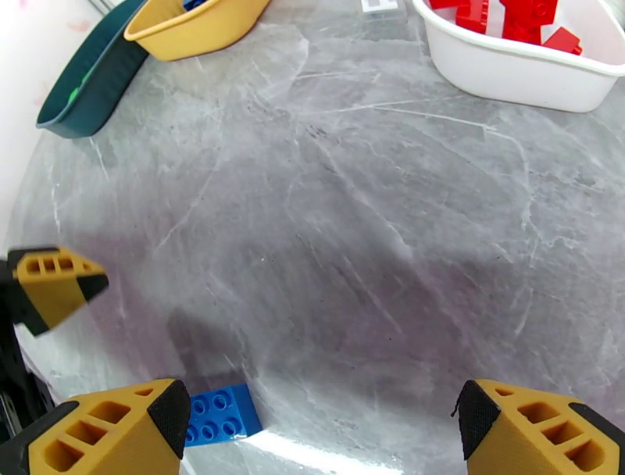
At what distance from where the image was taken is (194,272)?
213 mm

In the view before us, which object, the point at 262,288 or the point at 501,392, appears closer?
the point at 501,392

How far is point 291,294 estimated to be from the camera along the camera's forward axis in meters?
0.189

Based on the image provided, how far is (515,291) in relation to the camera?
15.3 cm

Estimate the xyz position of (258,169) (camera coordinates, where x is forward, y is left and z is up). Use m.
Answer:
(0.220, 0.042, 0.047)

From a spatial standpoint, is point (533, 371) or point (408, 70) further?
point (408, 70)

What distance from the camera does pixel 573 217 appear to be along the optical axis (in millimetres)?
150

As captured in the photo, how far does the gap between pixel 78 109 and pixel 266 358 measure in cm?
33.3

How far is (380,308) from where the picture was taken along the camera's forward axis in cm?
17.2

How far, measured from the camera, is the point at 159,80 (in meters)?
0.302

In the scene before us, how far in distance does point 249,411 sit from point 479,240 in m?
0.161

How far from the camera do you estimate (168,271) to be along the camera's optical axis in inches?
8.68

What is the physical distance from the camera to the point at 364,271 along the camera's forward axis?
181 millimetres

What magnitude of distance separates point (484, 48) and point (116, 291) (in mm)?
311

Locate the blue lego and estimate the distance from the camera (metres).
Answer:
[219,415], 0.160 metres

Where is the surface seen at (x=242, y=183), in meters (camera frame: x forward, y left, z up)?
(0.222, 0.053, 0.039)

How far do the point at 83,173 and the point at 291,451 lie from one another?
35.6 centimetres
